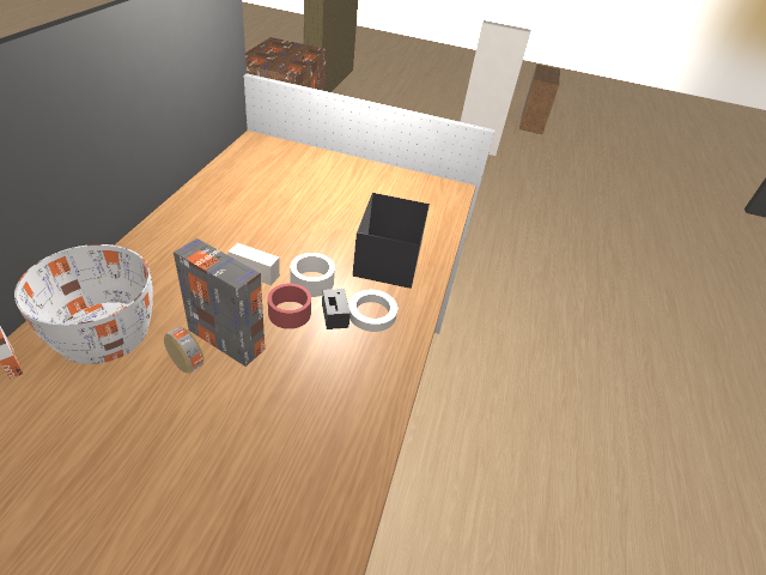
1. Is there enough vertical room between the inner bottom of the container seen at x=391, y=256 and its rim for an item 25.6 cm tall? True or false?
false
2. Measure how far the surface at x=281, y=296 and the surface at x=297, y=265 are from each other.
9.4 cm
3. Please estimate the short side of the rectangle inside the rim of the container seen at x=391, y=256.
14.2 cm
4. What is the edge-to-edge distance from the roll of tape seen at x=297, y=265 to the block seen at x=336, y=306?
2.7 cm
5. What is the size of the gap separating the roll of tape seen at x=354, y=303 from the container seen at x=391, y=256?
5.7 cm
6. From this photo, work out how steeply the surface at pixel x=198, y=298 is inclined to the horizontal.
90°
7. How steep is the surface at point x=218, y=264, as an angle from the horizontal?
0°
